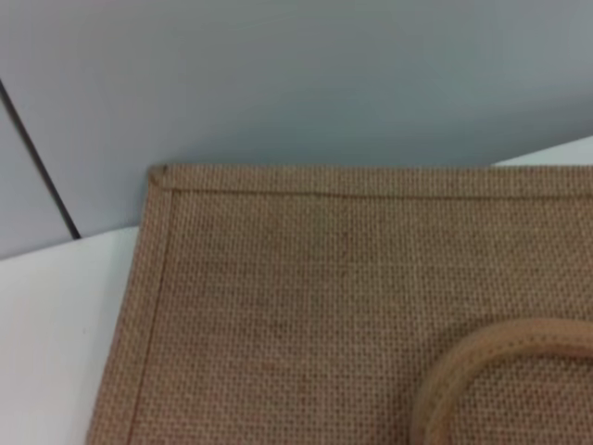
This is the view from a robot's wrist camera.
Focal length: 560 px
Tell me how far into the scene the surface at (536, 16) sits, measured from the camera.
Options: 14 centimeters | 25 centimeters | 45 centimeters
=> 25 centimeters
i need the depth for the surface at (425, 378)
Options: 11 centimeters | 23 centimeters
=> 23 centimeters
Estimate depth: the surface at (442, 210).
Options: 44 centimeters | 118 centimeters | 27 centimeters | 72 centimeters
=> 27 centimeters
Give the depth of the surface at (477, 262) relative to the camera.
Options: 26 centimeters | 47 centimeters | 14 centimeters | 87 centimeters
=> 26 centimeters
